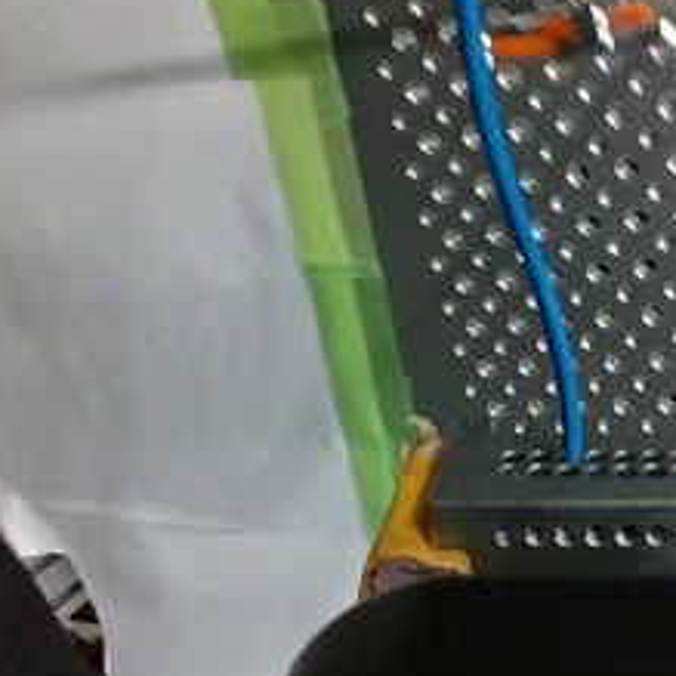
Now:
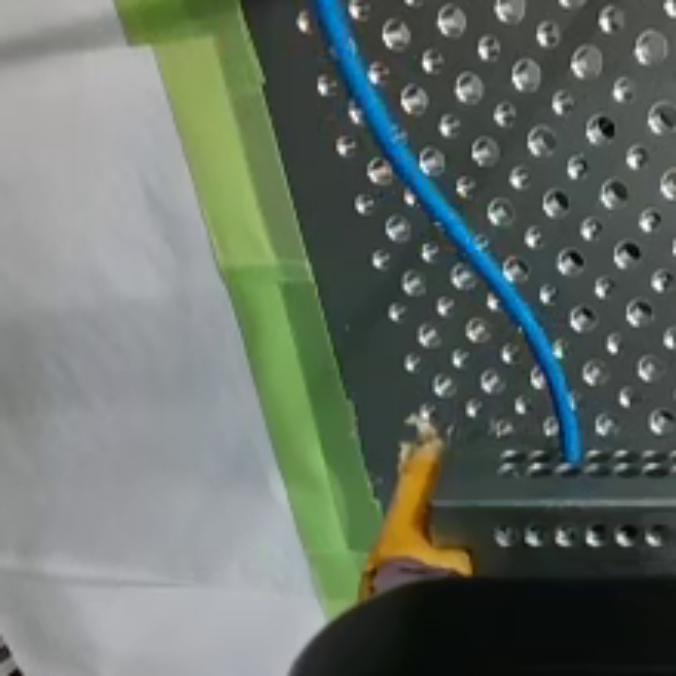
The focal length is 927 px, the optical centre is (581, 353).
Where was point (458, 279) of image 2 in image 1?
[503, 282]
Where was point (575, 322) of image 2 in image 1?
[601, 320]
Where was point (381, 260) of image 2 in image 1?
[439, 264]
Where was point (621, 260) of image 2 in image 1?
[641, 272]
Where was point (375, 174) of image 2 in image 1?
[437, 194]
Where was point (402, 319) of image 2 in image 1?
[455, 313]
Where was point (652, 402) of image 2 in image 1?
[662, 388]
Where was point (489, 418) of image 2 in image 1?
[525, 396]
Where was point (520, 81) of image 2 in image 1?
[563, 126]
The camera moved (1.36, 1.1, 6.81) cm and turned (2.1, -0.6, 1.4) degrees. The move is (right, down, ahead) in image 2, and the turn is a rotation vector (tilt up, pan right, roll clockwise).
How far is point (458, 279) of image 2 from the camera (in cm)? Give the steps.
In image 1: (503, 282)
Lens distortion: small
With the camera's turn undone = (503, 282) rotated by (-2.1, 0.6, -1.4) degrees = (512, 318)
Disparity in x = 512 − 458 = 54 px
Pixels from centre = 512 − 581 = -69 px
Depth = (focal length × move right − pixels from centre × move ahead) / disparity = (927 × 1.36 − (-69) × 6.81) / 54 = (1260.72 − (-469.89)) / 54 = 1730.61 / 54 = 32.0 cm
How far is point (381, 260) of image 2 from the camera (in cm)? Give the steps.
In image 1: (439, 264)
Lens distortion: small
With the camera's turn undone = (439, 264) rotated by (-2.1, 0.6, -1.4) degrees = (448, 302)
Disparity in x = 448 − 381 = 67 px
Pixels from centre = 448 − 581 = -133 px
Depth = (focal length × move right − pixels from centre × move ahead) / disparity = (927 × 1.36 − (-133) × 6.81) / 67 = (1260.72 − (-905.73)) / 67 = 2166.45 / 67 = 32.3 cm
